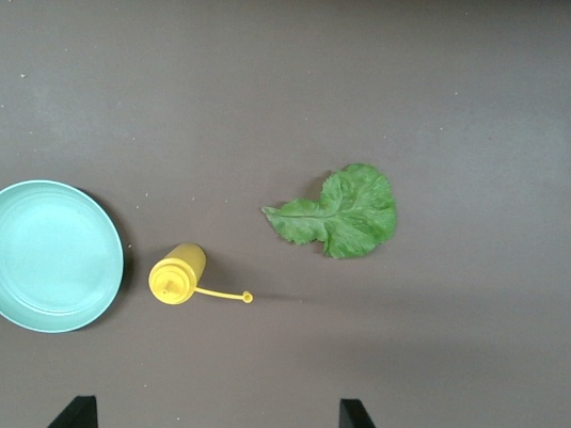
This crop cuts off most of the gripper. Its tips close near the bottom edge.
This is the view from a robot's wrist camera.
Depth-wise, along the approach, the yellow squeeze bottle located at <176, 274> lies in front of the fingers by 24.2 centimetres.
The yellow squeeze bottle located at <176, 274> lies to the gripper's left.
